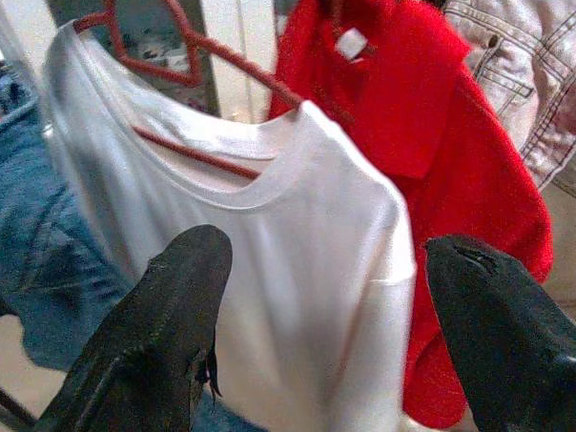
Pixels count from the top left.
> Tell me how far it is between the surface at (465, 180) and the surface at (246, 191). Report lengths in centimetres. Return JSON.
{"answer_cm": 12.5}
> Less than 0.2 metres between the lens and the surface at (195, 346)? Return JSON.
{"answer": true}
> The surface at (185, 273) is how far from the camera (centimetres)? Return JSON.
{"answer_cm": 7.6}
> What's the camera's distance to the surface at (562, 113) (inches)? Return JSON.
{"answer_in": 11.4}
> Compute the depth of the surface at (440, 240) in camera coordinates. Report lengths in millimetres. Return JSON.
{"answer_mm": 95}
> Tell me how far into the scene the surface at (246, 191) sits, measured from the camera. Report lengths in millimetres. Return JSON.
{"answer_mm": 235}
